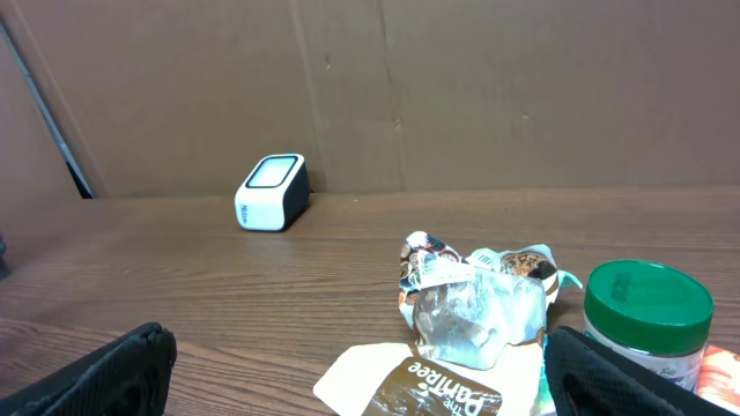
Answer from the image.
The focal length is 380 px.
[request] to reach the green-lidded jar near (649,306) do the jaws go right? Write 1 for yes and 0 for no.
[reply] 1
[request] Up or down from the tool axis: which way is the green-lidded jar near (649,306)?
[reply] down
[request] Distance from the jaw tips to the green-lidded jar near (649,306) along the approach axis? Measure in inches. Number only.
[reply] 4.3
